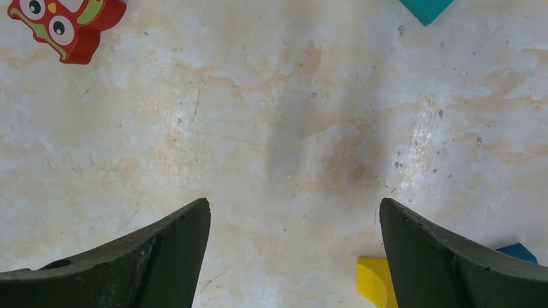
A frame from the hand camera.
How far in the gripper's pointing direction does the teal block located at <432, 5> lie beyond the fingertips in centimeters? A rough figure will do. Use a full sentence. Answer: The approach-axis offset between the TCP and the teal block located at <432, 5> is 9cm.
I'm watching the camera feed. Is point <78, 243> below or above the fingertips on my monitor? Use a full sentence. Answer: Point <78, 243> appears below the fingertips in the picture.
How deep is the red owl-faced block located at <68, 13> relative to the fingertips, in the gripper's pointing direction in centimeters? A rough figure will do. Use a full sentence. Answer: Only counting the approach direction, the red owl-faced block located at <68, 13> is forward of the fingertip plane by 11cm.
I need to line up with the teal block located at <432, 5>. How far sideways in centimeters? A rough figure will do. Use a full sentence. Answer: I need to move sideways to line up with the teal block located at <432, 5>, and the move is 7cm right.
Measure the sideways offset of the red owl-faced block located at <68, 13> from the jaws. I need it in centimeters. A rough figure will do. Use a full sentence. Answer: For the fingers to line up with the red owl-faced block located at <68, 13>, the hand should shift 14cm left.
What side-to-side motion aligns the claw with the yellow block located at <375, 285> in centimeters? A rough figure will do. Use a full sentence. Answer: Relative to the jaws, the side-to-side position of the yellow block located at <375, 285> is 5cm right.
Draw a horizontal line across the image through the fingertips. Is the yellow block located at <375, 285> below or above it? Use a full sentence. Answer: The yellow block located at <375, 285> appears below the fingertips in the image.
